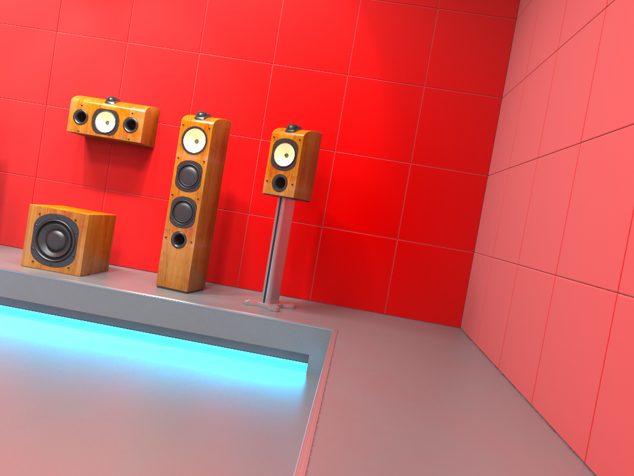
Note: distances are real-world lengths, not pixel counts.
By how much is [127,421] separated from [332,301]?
1880mm

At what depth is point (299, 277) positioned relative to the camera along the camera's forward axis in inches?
144

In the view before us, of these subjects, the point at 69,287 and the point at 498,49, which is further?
the point at 498,49

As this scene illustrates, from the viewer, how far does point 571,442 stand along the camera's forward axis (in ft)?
5.54

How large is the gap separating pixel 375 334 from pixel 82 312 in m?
1.68

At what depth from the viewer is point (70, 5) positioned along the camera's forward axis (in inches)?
146

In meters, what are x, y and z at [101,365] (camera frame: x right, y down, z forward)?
(-0.96, 0.57, 2.45)

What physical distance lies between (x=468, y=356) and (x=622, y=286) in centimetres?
130

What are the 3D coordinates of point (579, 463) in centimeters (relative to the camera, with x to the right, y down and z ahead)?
(75, 65, 157)

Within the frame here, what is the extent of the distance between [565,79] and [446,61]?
4.26 feet

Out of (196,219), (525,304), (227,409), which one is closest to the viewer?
(227,409)

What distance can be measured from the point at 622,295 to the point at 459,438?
613mm

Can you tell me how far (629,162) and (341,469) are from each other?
1.20 meters

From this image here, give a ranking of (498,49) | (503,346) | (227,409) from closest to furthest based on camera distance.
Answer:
(227,409) → (503,346) → (498,49)

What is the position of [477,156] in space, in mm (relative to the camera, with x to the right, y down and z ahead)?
(1032, -523, 3528)

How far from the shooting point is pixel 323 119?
11.8 feet

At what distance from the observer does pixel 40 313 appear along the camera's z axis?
3.15 m

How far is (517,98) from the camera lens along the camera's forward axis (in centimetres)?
311

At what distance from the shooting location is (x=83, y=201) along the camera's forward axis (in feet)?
12.3

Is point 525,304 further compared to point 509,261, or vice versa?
point 509,261

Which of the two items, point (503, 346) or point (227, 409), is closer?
point (227, 409)

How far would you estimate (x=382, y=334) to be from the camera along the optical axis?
2945 millimetres

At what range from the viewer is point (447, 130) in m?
3.54
